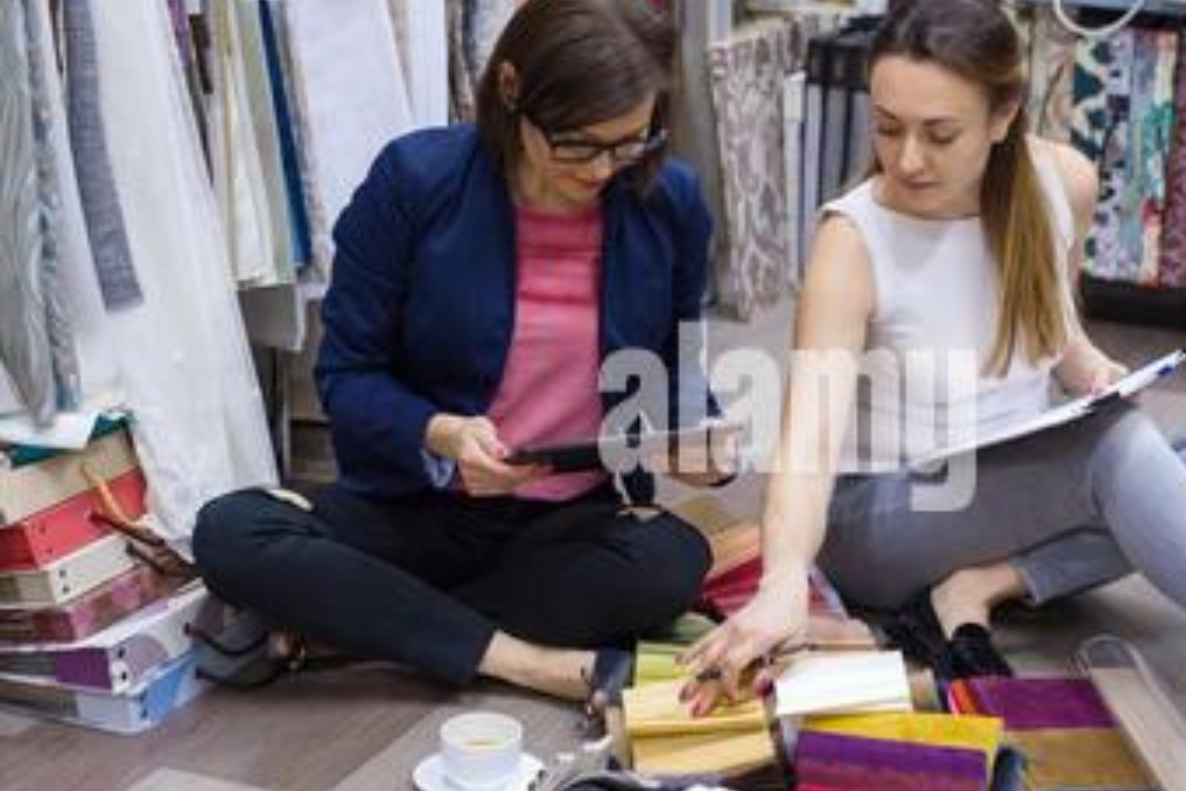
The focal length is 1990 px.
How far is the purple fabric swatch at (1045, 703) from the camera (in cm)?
189.6
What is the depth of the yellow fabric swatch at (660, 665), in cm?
192.3
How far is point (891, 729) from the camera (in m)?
1.721
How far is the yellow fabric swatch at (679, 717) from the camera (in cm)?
172.9
